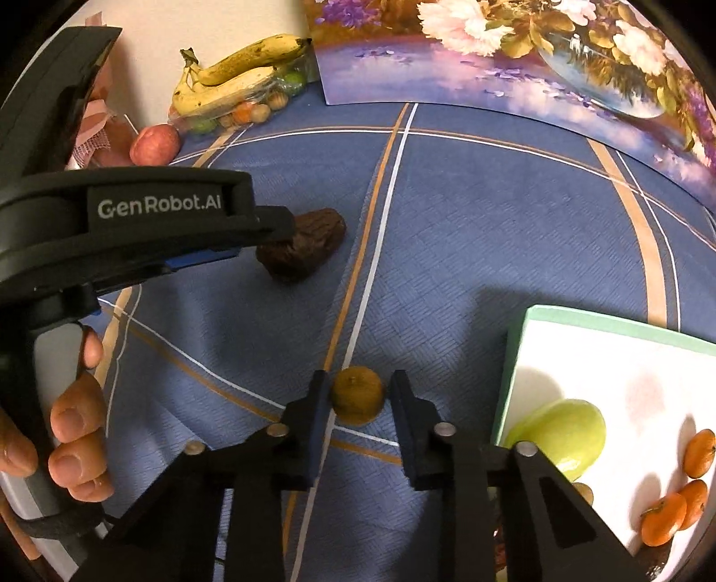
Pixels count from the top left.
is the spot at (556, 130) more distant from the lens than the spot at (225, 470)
Yep

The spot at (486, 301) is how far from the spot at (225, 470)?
13.6 cm

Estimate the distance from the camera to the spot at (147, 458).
13.3 cm

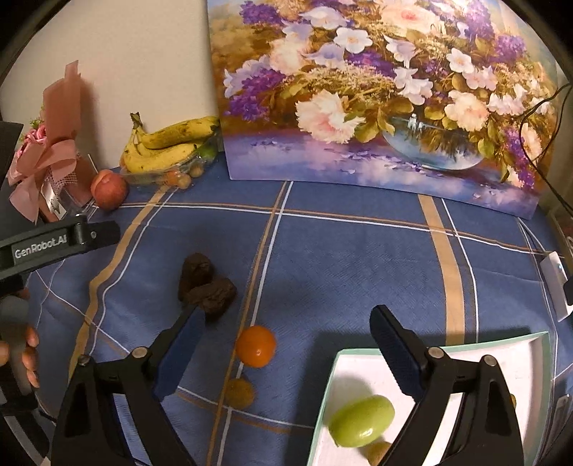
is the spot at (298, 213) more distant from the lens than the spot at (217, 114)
Nope

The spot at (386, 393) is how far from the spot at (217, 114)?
46.7 cm

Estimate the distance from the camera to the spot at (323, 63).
19.4 cm

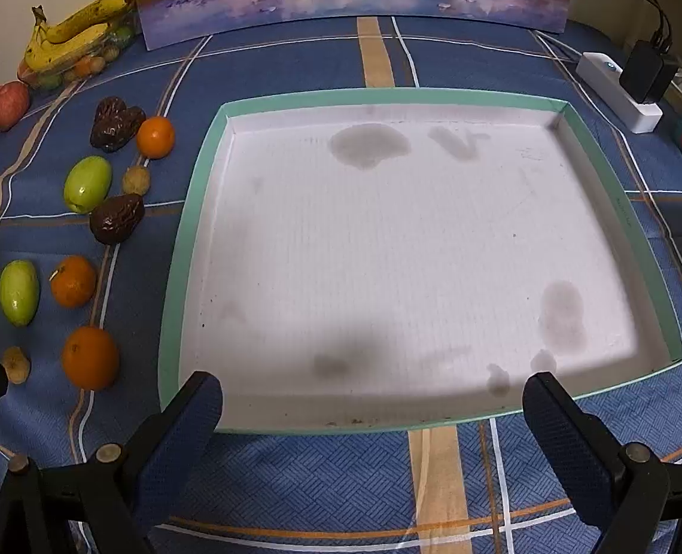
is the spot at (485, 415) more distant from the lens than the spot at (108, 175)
Nope

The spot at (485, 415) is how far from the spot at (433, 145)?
19.4 cm

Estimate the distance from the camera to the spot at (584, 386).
17.0 cm

